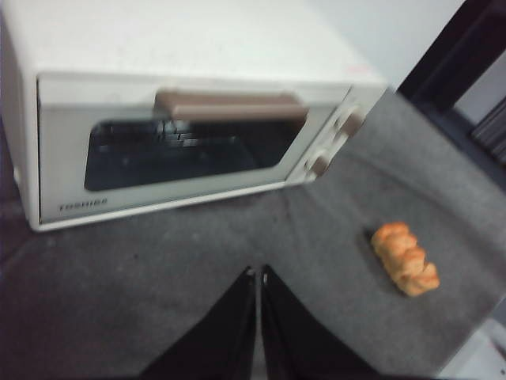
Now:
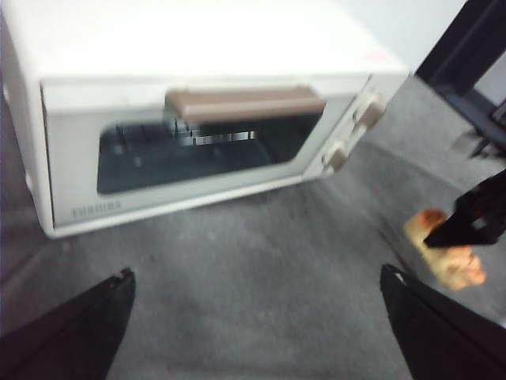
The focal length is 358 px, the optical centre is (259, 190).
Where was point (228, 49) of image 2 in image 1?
[218, 55]
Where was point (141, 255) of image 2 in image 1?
[125, 253]
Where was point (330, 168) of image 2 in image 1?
[312, 174]
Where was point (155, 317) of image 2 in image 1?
[137, 314]
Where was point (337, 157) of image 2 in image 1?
[320, 163]
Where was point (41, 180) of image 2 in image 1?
[30, 174]
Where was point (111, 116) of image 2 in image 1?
[102, 113]
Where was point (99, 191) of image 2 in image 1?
[86, 188]
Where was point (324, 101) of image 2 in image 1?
[307, 109]
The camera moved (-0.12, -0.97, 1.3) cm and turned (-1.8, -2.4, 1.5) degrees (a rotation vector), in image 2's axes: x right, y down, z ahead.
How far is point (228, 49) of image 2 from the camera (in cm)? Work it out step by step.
Same point in image 1: (218, 55)
Lens distortion: small
With the camera's turn undone = (218, 55) rotated by (1.8, 2.4, -1.5) degrees = (229, 44)
Disparity in y = 44 - 49 = -5 px, too small to triangulate
Estimated depth ~ 27.5 cm
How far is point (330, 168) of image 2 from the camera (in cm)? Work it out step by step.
Same point in image 1: (312, 174)
Lens distortion: small
With the camera's turn undone = (312, 174) rotated by (1.8, 2.4, -1.5) degrees = (327, 161)
Disparity in y = 161 - 168 = -7 px, too small to triangulate
Estimated depth ~ 48.1 cm
